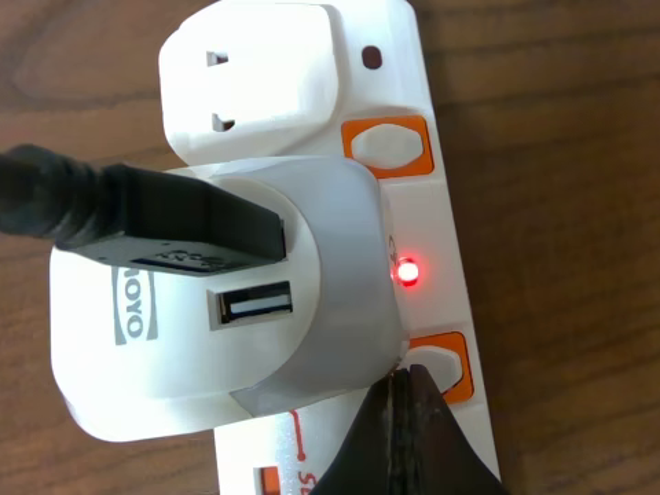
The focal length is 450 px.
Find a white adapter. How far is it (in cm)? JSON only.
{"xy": [190, 352], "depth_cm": 7.4}
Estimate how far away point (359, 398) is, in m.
0.10
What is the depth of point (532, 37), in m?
0.13
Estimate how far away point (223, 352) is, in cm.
7.3
